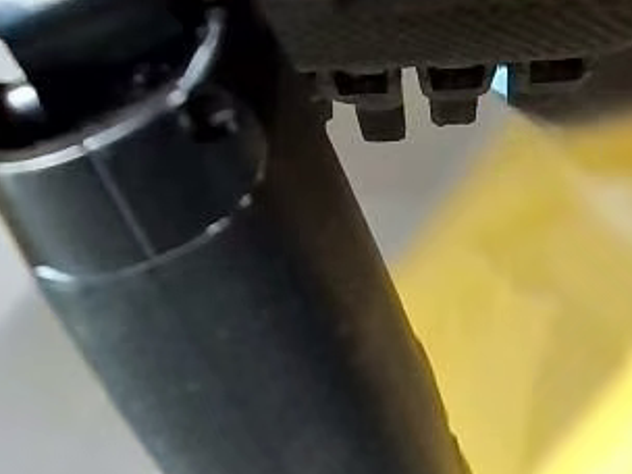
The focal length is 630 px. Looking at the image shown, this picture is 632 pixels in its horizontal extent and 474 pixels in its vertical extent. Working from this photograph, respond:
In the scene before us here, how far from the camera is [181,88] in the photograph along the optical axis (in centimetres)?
5.1

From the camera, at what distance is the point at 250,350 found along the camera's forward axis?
5.9 centimetres

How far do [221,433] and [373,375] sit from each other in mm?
16

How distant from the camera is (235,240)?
0.183ft

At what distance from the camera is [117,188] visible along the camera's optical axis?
5.3 centimetres

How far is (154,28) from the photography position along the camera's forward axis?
52 mm

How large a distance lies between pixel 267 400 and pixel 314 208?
0.019 meters

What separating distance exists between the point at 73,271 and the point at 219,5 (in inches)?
0.99

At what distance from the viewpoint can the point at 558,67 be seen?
0.111 metres

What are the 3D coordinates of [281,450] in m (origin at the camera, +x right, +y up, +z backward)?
(-0.004, -0.022, -0.063)

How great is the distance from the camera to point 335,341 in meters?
0.062

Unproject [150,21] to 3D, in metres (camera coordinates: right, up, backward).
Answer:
(-0.012, 0.016, -0.052)

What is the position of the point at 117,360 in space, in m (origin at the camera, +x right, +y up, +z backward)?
(-0.018, -0.011, -0.058)

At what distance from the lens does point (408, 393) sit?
0.228 ft

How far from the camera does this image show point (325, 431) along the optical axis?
0.209 ft
